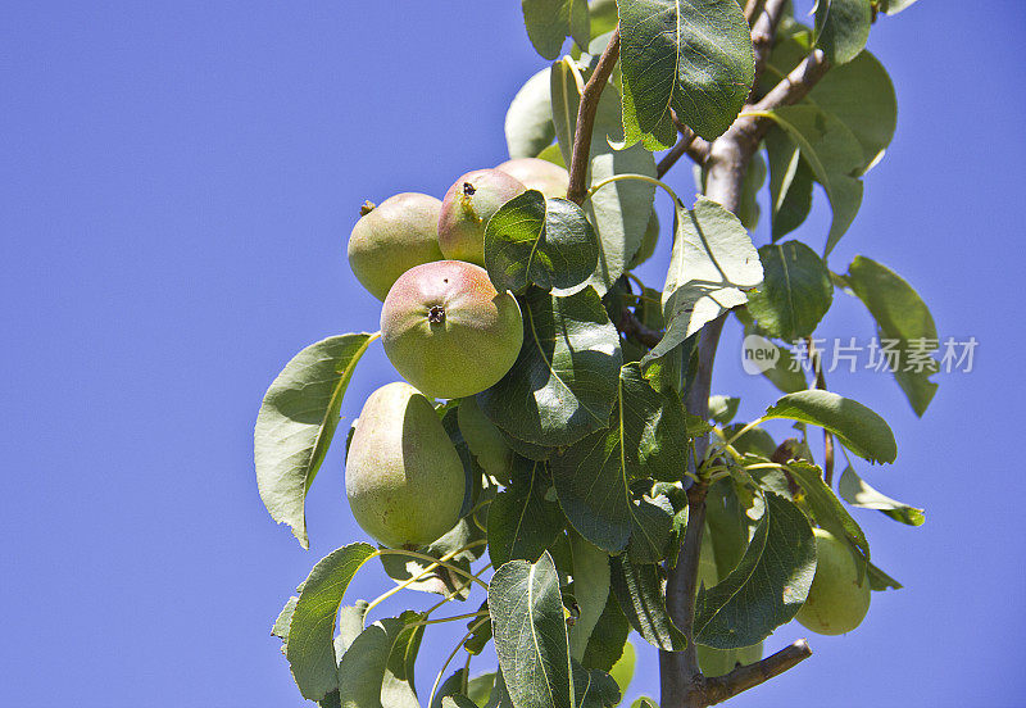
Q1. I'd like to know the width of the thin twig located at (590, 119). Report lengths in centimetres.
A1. 0.8 cm

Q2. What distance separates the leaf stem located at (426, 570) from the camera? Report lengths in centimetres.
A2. 75.6 cm

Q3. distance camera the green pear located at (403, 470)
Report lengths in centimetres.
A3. 71.2 cm

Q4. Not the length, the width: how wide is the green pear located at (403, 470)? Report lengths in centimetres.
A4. 5.7 cm

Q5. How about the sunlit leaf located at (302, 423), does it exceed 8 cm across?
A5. no

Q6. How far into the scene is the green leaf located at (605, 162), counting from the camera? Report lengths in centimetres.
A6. 79.3 cm

